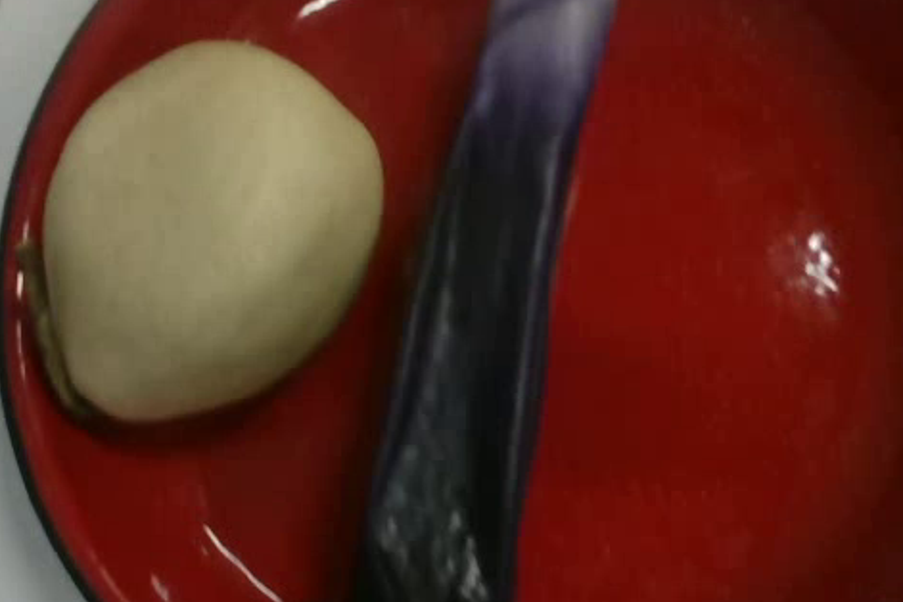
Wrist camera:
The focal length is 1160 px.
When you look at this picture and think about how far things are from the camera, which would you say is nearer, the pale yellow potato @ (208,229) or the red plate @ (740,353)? the pale yellow potato
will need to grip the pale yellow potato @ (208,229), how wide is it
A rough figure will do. 3 inches
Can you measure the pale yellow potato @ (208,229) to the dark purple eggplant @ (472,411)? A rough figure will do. 3 inches
